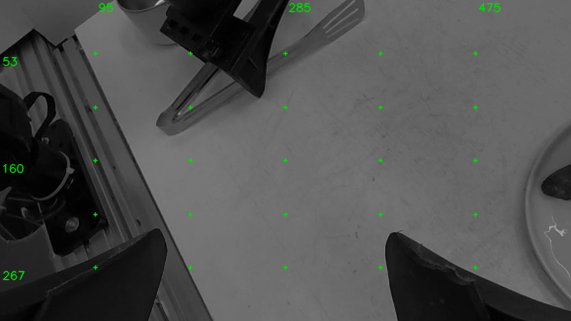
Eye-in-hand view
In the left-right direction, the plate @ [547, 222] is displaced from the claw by 21.4 cm right.
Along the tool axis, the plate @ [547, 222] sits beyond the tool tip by 10.1 cm.
